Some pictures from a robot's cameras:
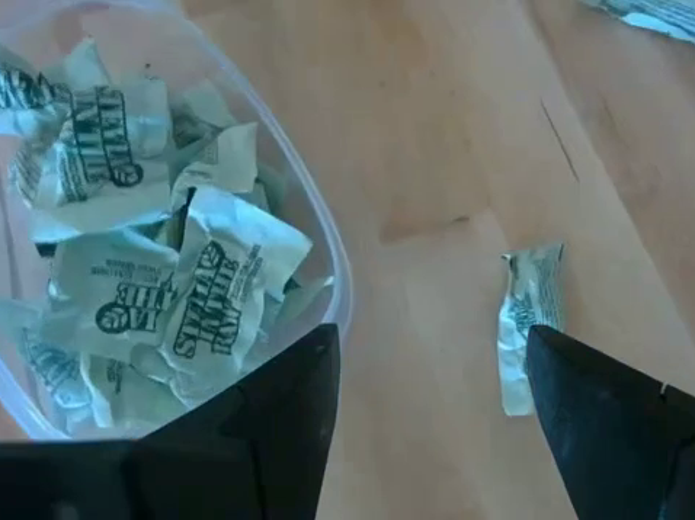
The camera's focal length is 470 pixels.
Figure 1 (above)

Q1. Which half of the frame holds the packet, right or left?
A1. Left

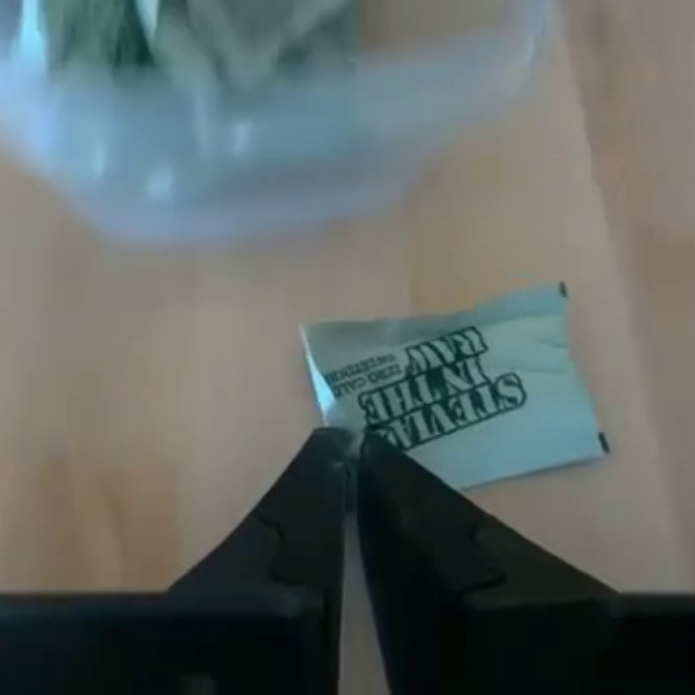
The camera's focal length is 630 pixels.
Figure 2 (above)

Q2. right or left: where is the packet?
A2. Right

